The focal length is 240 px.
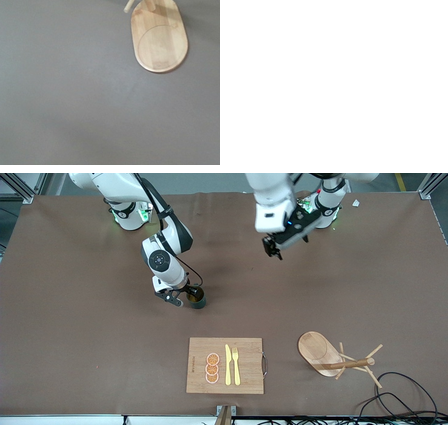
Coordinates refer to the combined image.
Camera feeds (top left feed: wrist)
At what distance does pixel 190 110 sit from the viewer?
55.1 cm

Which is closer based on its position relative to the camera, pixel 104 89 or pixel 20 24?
pixel 104 89

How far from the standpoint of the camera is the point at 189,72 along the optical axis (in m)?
0.575

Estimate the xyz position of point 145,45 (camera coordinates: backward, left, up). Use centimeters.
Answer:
(-62.9, -9.4, 9.6)

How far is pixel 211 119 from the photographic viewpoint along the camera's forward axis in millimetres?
528

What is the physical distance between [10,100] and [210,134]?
0.610 m

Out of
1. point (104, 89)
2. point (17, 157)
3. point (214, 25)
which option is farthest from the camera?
point (17, 157)

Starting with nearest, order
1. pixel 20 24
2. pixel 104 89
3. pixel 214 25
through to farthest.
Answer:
pixel 214 25
pixel 104 89
pixel 20 24

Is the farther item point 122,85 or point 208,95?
point 122,85

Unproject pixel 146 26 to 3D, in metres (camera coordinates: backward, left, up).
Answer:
(-0.641, -0.098, 0.149)

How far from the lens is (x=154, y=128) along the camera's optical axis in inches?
22.60

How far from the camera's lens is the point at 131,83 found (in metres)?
0.628

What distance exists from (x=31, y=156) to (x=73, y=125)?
0.165 meters

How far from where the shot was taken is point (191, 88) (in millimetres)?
563

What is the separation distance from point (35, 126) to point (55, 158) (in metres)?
0.120

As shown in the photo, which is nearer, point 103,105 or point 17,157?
point 103,105

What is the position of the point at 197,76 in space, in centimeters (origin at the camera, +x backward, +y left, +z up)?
(-56.5, -21.5, 1.4)

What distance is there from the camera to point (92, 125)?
2.101 feet

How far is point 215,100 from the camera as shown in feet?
1.757

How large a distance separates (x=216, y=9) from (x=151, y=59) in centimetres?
20.1

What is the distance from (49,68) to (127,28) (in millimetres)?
267

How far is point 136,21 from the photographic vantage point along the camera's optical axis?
2.156ft

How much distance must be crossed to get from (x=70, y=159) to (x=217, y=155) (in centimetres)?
38.4
